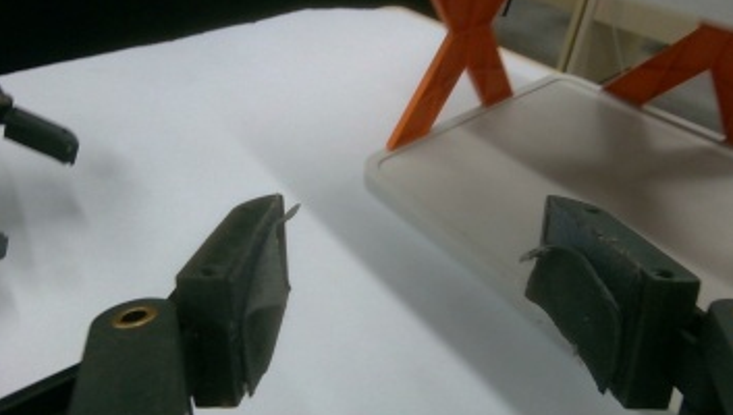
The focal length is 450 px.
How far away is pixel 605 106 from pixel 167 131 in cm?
37.2

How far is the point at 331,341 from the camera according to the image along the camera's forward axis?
0.752 feet

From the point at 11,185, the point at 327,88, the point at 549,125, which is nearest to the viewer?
the point at 11,185

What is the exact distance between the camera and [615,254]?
0.079 m

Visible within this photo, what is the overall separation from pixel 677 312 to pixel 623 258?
0.011m

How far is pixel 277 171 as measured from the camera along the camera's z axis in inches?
12.84

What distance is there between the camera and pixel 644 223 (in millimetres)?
286

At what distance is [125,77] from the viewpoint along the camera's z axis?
1.380ft

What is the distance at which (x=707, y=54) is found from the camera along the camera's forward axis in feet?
1.104

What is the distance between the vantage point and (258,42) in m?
0.486

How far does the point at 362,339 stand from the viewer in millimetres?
230

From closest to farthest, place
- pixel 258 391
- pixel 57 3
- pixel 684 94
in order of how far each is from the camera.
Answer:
pixel 258 391 < pixel 57 3 < pixel 684 94

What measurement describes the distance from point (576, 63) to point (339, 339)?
175.6 centimetres

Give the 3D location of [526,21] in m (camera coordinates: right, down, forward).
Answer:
(0.854, -0.994, 2.367)

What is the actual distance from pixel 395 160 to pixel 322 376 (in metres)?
0.163

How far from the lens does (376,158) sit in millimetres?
323

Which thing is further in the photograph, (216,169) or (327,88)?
(327,88)

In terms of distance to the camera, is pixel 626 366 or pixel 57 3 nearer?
pixel 626 366

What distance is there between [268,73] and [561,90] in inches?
10.88

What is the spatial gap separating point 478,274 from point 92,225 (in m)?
0.239

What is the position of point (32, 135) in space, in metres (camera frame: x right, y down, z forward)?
(-0.203, -0.044, 0.273)

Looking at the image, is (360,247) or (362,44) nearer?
(360,247)

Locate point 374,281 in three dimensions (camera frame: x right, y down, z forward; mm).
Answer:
(5, 42, 257)
